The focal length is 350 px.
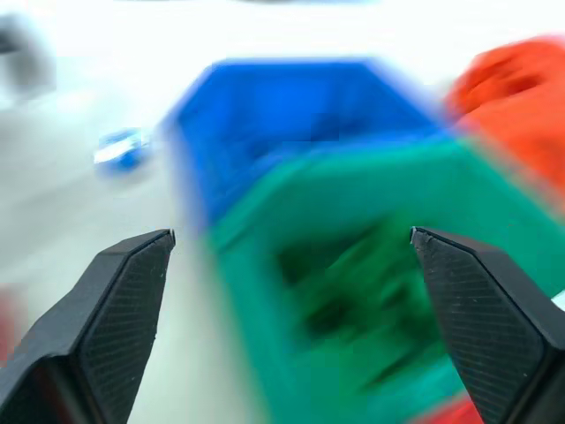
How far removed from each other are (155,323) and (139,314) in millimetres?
13

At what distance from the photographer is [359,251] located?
0.678 feet

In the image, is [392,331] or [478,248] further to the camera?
[392,331]

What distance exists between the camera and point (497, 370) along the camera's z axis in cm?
6.4

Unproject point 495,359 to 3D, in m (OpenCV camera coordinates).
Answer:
(0.041, 0.028, 0.065)

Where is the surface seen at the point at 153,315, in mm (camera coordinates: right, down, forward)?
(-30, 25, 84)

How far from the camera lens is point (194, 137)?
0.820 ft

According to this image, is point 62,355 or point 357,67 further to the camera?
point 357,67

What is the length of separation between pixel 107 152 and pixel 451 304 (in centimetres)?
29.0

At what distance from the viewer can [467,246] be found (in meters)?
0.077

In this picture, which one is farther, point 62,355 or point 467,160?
point 467,160

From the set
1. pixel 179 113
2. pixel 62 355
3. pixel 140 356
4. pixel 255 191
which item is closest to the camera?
pixel 62 355

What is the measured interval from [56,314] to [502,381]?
0.265 ft

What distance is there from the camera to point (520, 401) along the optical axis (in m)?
0.060

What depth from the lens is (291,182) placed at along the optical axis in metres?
0.169

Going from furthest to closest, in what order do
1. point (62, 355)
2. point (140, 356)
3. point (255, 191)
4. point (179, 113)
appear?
point (179, 113) → point (255, 191) → point (140, 356) → point (62, 355)

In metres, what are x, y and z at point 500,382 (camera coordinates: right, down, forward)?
(0.041, 0.032, 0.064)

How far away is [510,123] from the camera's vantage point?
28.0 centimetres

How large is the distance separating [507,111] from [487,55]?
0.427ft

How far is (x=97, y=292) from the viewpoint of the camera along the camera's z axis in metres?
0.063

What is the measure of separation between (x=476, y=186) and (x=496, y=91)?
0.645 feet

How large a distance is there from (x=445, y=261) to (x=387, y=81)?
229mm

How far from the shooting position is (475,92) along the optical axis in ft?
1.210
